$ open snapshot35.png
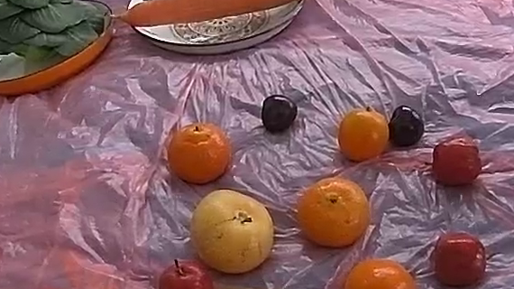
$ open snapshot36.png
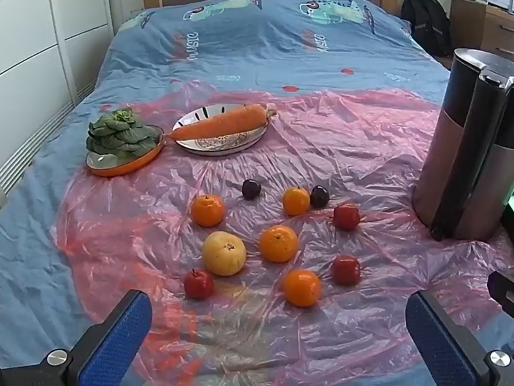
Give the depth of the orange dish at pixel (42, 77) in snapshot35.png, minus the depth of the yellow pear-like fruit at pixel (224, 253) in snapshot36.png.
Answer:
14.9 centimetres
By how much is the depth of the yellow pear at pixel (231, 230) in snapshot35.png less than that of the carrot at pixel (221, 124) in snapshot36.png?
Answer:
21.7 centimetres
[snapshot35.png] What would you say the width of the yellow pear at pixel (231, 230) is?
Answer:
5.1 centimetres
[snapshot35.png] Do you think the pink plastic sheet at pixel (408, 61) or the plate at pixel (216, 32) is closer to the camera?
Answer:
the pink plastic sheet
